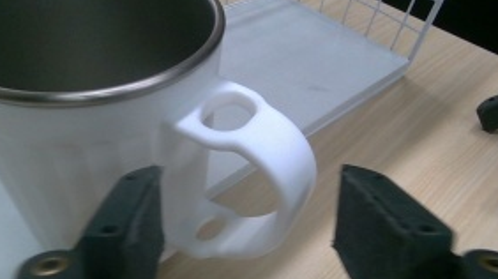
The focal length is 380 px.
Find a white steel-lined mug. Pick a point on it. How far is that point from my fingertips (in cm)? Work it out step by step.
Where the fingertips would meet: at (246, 196), depth ≈ 11.4 cm
White steel-lined mug: at (78, 110), depth ≈ 10.0 cm
Ahead = object depth - fingertip depth = 10.0 - 11.4 = -1.4 cm
Right of the fingertips ≈ -4.5 cm
Down from the fingertips ≈ -2.3 cm
Straight-line distance = √(ahead² + right² + down²) = √((-1.4)² + (-4.5)² + (-2.3)²) = 5.2 cm
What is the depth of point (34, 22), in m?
0.14
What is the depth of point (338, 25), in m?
0.34
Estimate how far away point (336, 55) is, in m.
0.30
